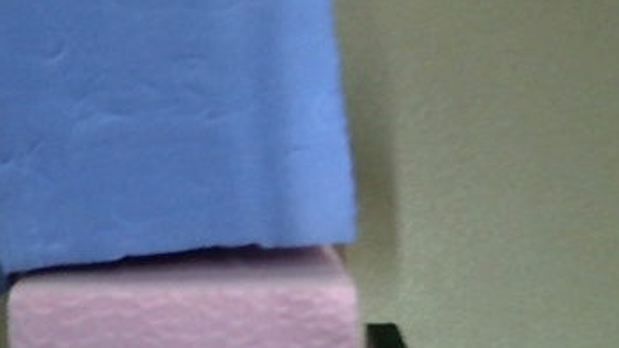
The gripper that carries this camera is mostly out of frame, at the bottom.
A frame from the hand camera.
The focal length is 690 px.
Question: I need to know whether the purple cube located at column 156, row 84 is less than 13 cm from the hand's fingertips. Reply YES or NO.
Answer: YES.

